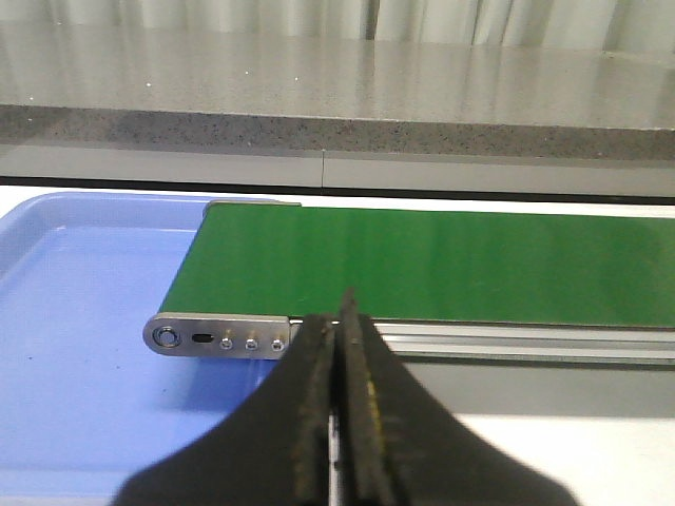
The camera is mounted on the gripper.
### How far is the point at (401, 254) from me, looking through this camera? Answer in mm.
Roughly 373mm from the viewpoint.

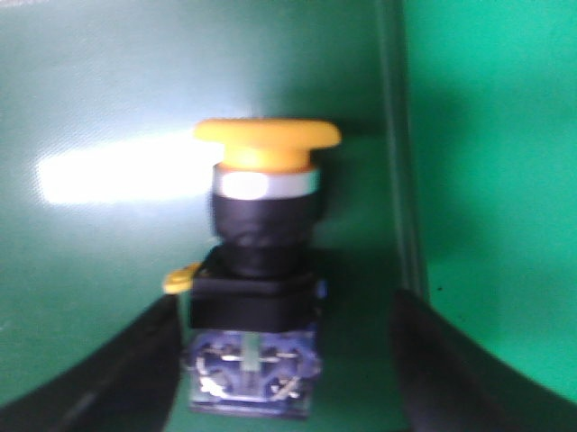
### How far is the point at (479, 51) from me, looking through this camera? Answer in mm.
Roughly 160mm from the viewpoint.

